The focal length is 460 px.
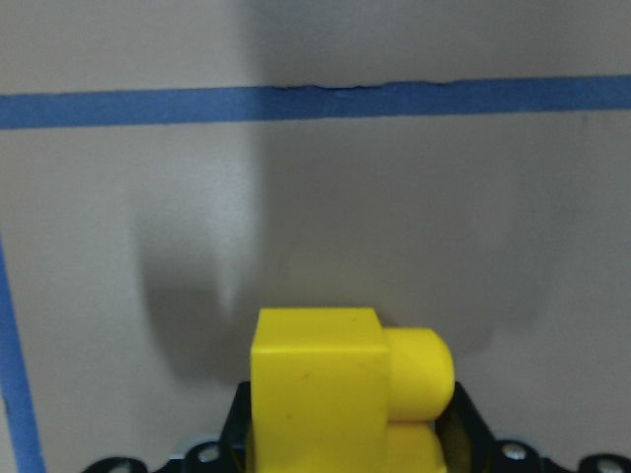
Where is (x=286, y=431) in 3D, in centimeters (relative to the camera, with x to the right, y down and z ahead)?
(-0.9, 5.3, 12.6)

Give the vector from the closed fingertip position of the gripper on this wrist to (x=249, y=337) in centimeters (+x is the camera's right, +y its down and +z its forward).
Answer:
(-3.8, -2.0, 1.2)

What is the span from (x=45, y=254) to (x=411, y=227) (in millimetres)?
132

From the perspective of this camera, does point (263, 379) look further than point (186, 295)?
No

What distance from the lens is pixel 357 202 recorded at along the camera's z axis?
15.7cm

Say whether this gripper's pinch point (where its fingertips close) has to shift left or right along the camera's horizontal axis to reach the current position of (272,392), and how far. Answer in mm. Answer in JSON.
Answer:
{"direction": "left", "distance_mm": 25}

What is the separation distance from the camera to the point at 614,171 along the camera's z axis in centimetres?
15.3

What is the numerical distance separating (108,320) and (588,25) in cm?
19.2

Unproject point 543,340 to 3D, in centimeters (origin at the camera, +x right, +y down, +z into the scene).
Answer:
(8.3, 3.7, 16.8)

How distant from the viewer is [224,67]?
0.482 ft

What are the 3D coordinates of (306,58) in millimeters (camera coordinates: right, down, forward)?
(-4, -57, 144)

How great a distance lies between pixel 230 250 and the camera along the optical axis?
16.5 cm

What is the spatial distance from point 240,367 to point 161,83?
0.106 m

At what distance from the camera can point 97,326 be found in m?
0.170

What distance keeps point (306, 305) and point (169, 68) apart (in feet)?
0.311

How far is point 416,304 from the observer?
16.8 centimetres

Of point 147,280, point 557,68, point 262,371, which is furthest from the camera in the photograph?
point 147,280

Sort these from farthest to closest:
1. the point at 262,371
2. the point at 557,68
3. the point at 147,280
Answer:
the point at 147,280 → the point at 557,68 → the point at 262,371

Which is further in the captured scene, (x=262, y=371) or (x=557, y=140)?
(x=557, y=140)

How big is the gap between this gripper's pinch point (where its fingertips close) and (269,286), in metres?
0.051

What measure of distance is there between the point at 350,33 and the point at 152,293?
0.372 ft

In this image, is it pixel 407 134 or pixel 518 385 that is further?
pixel 518 385

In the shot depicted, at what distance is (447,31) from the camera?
14.5 cm

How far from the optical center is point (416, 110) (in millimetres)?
148

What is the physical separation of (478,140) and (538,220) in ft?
0.116

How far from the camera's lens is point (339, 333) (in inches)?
5.25
